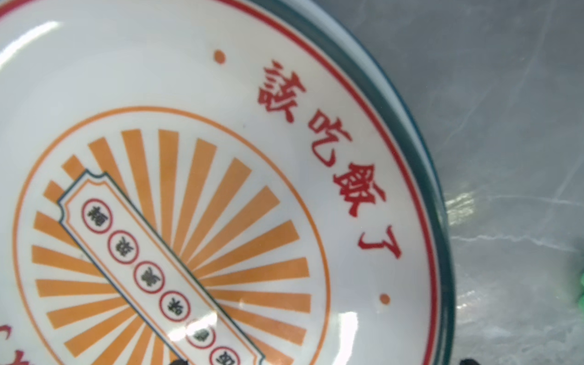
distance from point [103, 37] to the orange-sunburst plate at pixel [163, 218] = 5.1 centimeters
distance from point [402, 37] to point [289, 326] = 10.3 centimeters
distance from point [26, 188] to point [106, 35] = 5.9 centimeters
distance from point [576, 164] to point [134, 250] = 16.1 centimeters
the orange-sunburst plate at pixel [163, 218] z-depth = 10.8 centimeters
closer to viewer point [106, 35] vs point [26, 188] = Point [106, 35]
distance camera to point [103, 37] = 9.5 centimeters
